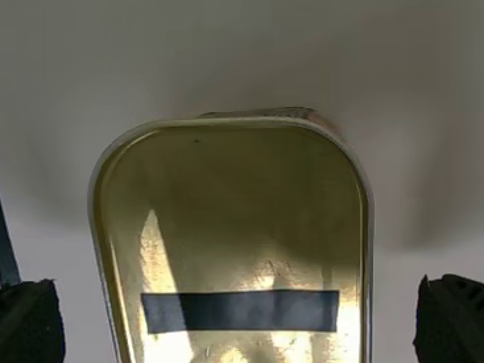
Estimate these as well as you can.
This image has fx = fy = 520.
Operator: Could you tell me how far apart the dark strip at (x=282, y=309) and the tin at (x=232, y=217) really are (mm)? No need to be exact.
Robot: Somewhere around 23 mm.
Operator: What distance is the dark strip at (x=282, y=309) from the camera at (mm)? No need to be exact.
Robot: Roughly 112 mm from the viewpoint.
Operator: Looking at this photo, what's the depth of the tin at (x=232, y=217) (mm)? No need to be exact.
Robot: Roughly 105 mm from the viewpoint.
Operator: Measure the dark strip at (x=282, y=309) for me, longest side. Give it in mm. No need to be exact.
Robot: Approximately 42 mm.
